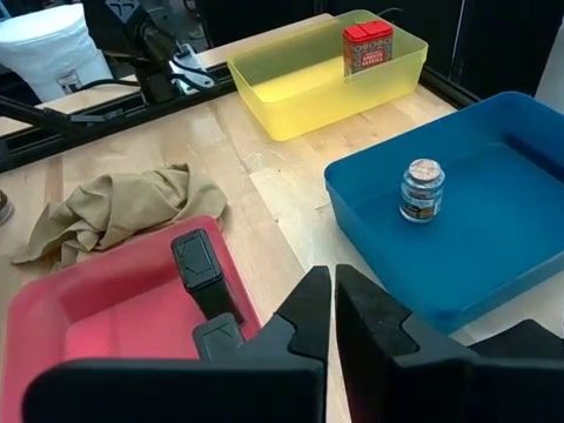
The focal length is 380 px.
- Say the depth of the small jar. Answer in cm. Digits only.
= 36.6
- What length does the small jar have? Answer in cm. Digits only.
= 6.6
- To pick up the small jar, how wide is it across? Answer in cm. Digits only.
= 3.9
